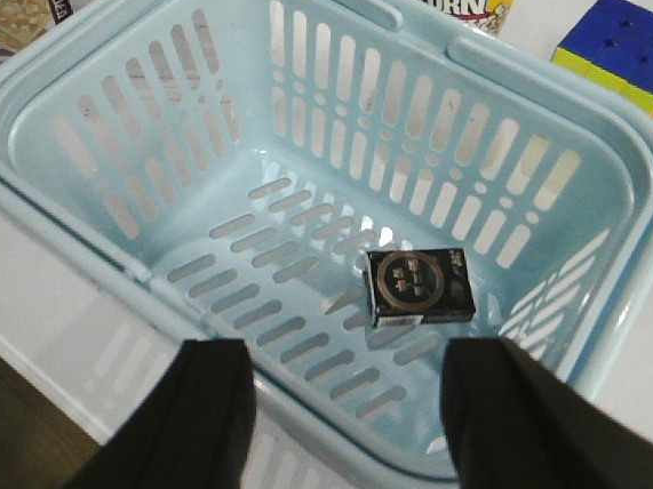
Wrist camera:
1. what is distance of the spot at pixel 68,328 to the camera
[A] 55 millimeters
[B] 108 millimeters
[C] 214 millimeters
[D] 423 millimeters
D
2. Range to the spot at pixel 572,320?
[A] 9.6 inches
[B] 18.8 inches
A
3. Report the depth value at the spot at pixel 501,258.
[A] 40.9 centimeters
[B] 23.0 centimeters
A
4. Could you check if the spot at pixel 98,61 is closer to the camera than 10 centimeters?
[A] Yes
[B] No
B
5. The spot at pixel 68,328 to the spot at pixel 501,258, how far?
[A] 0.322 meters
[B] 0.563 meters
A
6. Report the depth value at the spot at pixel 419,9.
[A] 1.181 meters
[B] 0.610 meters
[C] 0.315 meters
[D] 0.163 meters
C
